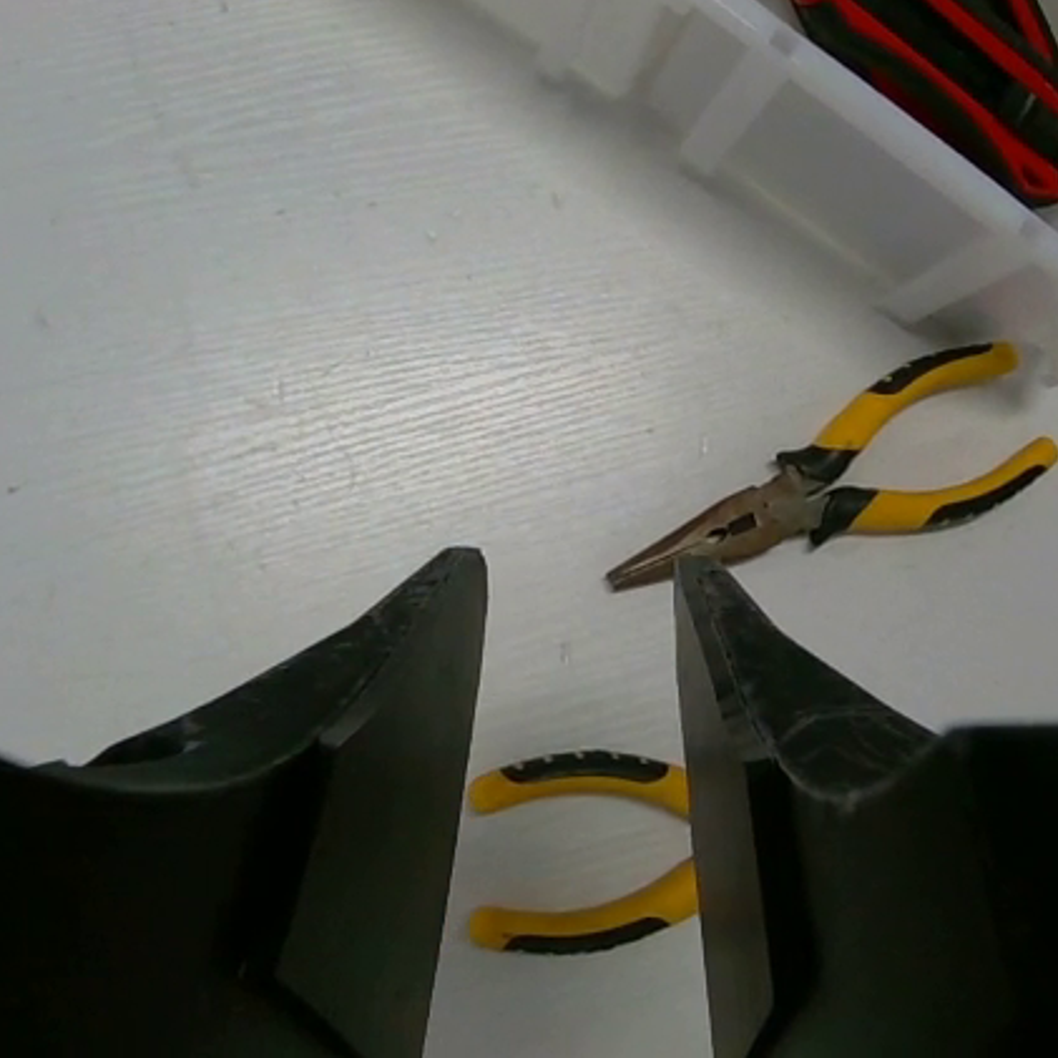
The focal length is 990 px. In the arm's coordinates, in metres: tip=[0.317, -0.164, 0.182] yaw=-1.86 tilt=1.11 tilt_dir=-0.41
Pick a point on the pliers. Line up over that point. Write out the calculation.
Pliers: at (574, 782)
Spot straight below the gripper: (477, 626)
Error right in the image ~ 0.029 m
Error up in the image ~ -0.047 m
Image right, in the arm's axes = (cos(yaw), sin(yaw)) = (cos(-1.86), sin(-1.86)) = (-0.285, -0.958)
Image up, in the arm's axes = (-sin(yaw), cos(yaw)) = (0.958, -0.285)
Move = error right * image right + error up * image up = 0.029 * (-0.285, -0.958) + (-0.047) * (0.958, -0.285) = (-0.053, -0.014) m
Goal = tip + move = (0.317, -0.164) + (-0.053, -0.014) = (0.264, -0.178) m
Length of the move = sqrt((-0.053)**2 + (-0.014)**2) = 0.055 m
Lined up to begin with (within 0.02 m)? 0.055 >= 0.02, so no
